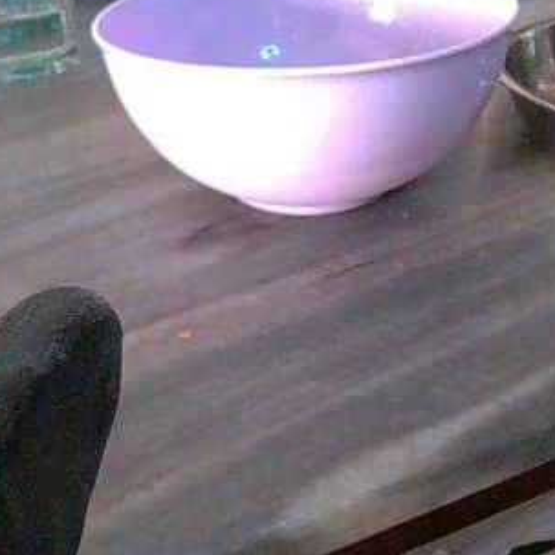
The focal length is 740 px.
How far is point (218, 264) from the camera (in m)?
0.233
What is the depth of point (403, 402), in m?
0.179
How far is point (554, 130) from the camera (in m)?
0.255
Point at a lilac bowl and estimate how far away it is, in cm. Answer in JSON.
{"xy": [297, 87], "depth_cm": 19.4}
